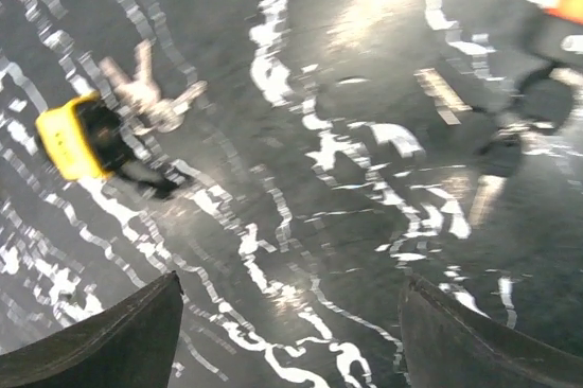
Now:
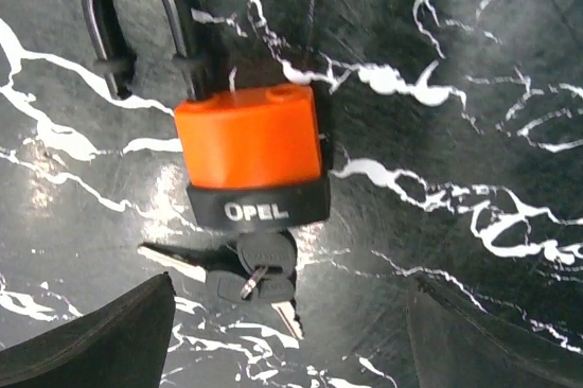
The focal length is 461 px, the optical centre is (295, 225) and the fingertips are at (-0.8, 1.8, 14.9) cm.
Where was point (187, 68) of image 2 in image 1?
out of view
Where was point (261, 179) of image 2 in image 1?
out of view
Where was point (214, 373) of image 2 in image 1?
[366, 232]
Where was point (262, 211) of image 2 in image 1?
out of view
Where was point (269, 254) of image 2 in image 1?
[550, 108]
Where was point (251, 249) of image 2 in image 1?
[538, 95]
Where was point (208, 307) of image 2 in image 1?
[427, 157]
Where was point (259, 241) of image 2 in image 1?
[554, 87]
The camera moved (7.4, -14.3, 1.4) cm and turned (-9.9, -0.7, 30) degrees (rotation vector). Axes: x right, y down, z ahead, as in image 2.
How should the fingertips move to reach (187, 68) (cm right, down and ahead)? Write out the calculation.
Same point in image 1: out of view, so can't triangulate
Depth by eye ≈ 13.3 cm
Right of the camera = (x - centre x) × depth / focal length = (187 - 295) × 13.3 / 461 = -3.1 cm
Down from the camera = (y - centre y) × depth / focal length = (68 - 225) × 13.3 / 461 = -4.5 cm
From the fingertips = (right, down, depth) - fingertips = (-3.1, -4.5, 13.3) - (-0.8, 1.8, 14.9) = (-2.3, -6.3, -1.6) cm
Between the fingers? no
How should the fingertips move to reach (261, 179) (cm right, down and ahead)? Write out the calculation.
Same point in image 1: out of view, so can't triangulate
Depth by eye ≈ 14.0 cm
Right of the camera = (x - centre x) × depth / focal length = (261 - 295) × 14.0 / 461 = -1.0 cm
Down from the camera = (y - centre y) × depth / focal length = (179 - 225) × 14.0 / 461 = -1.4 cm
From the fingertips = (right, down, depth) - fingertips = (-1.0, -1.4, 14.0) - (-0.8, 1.8, 14.9) = (-0.2, -3.2, -0.9) cm
Between the fingers? no
